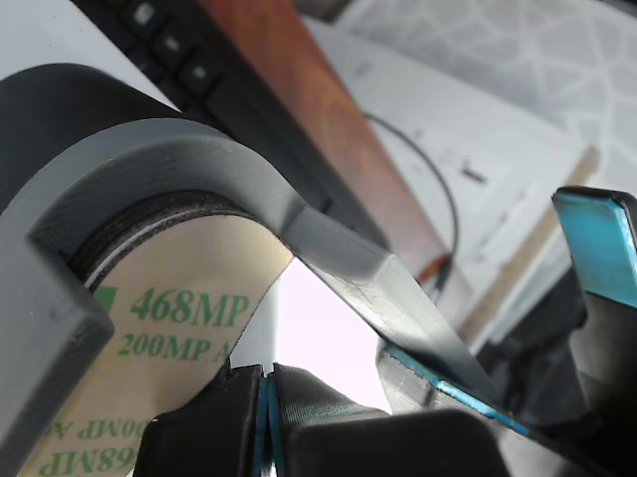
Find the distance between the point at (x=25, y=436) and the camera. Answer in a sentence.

Its depth is about 2.9 in.

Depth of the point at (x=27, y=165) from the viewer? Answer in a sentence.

It's roughly 3.9 in from the lens.

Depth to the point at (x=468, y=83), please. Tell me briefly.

About 76.4 in.

